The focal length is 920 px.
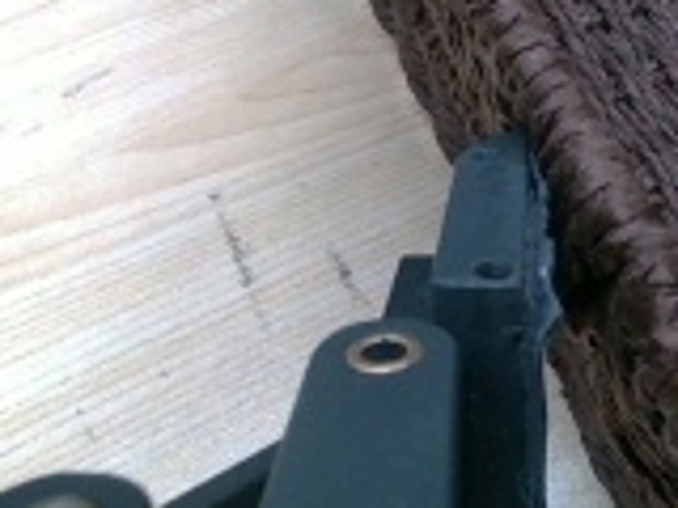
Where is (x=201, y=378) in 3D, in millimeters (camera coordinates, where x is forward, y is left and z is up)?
(220, 29, -27)

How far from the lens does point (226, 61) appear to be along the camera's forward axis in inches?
10.45

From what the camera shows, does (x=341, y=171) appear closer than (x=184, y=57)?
Yes

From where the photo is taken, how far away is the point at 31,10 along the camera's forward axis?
291mm

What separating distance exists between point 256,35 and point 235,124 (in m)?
0.031

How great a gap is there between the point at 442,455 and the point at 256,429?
0.151 metres

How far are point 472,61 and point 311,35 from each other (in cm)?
12.9

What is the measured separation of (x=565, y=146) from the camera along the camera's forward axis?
0.095 meters

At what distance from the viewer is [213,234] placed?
238 millimetres

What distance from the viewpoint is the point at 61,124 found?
10.51 inches

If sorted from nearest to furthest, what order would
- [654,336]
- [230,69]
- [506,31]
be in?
[654,336] → [506,31] → [230,69]

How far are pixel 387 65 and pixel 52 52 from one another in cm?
9.8

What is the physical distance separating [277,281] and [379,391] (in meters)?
0.157

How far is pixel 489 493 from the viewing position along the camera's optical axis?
0.083 metres

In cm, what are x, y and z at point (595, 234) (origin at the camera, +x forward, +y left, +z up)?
(9.0, -2.6, 0.2)

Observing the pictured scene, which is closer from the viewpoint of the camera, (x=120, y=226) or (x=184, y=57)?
(x=120, y=226)

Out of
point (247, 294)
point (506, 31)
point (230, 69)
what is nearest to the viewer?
point (506, 31)

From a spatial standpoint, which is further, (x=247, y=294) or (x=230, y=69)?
(x=230, y=69)

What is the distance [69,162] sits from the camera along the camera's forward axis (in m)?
0.260

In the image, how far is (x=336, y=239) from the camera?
0.753ft

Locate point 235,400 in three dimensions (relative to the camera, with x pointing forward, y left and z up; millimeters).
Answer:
(216, 21, -32)

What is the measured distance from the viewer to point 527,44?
10.7 centimetres
